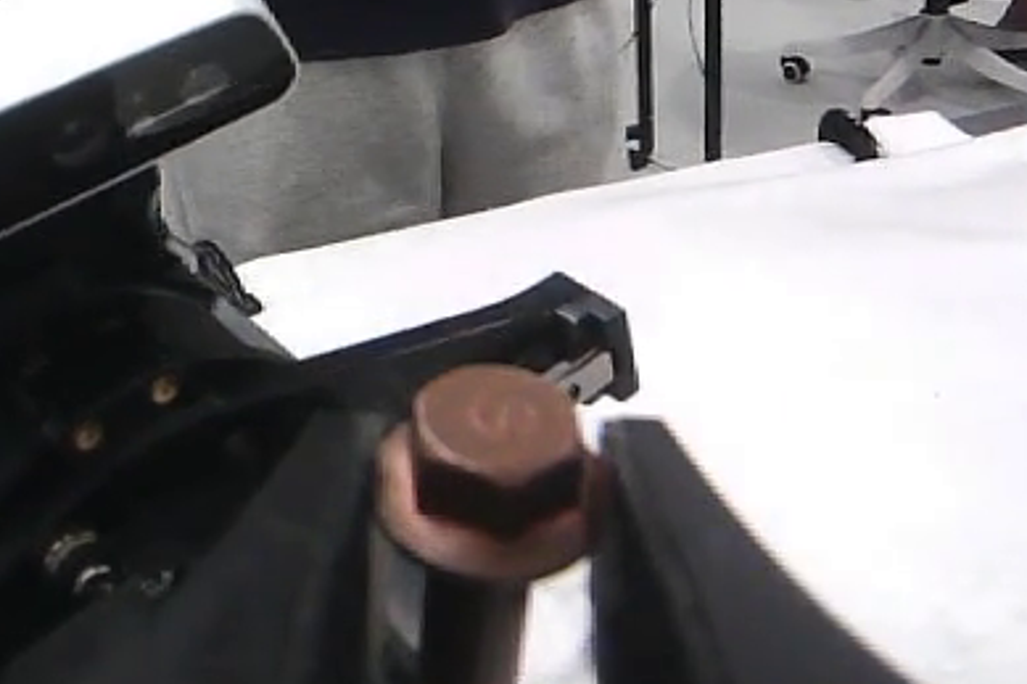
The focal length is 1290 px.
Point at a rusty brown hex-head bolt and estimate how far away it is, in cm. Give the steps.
Pixel: (495, 442)
Opposite edges: (413, 452), (587, 452)
Size in pixels = 587 - 413 = 174 px
Actual size: about 1.4 cm
Distance = focal length * actual size / size in pixels = 1290 * 1.4 / 174 = 10.4 cm
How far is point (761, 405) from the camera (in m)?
0.585
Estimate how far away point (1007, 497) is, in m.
0.516
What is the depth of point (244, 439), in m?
0.209
